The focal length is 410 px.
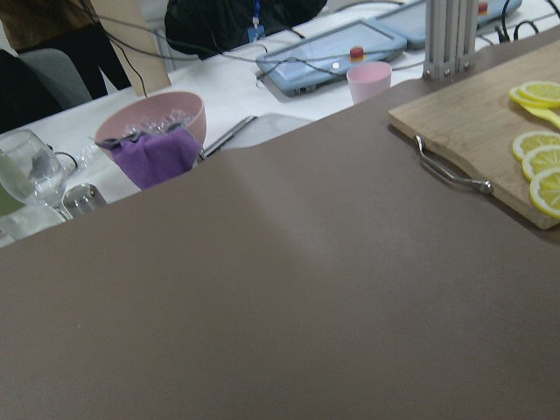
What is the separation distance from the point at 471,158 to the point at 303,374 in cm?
27.1

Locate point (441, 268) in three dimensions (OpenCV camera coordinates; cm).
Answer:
(13.7, 4.8, 34.7)

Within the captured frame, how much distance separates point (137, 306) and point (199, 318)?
70 mm

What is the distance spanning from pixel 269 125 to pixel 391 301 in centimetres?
45.8

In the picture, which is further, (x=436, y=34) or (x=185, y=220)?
(x=436, y=34)

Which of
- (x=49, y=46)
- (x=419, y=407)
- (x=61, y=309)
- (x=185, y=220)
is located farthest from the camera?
(x=49, y=46)

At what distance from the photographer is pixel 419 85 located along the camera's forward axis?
0.56 meters

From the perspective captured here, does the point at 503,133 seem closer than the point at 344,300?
No

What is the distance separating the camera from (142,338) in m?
0.36

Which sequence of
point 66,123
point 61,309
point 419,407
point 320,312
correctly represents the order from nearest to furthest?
point 419,407 → point 320,312 → point 61,309 → point 66,123

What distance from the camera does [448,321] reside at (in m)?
0.31

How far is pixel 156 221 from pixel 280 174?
157mm

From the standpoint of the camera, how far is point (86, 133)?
0.94 metres

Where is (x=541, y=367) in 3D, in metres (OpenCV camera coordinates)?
(0.176, 0.105, 0.273)

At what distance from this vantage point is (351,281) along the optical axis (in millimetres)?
357

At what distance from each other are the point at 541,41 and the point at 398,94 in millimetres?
232

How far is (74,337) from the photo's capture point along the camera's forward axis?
1.242 feet

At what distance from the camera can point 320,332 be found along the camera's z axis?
32.8 centimetres

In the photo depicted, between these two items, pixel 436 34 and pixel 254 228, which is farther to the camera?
pixel 436 34

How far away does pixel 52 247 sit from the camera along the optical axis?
0.48m

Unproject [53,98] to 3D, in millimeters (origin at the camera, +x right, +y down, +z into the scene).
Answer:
(-650, -327, 1164)

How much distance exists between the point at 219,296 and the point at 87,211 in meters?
0.39

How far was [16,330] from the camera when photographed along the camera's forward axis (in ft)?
1.31
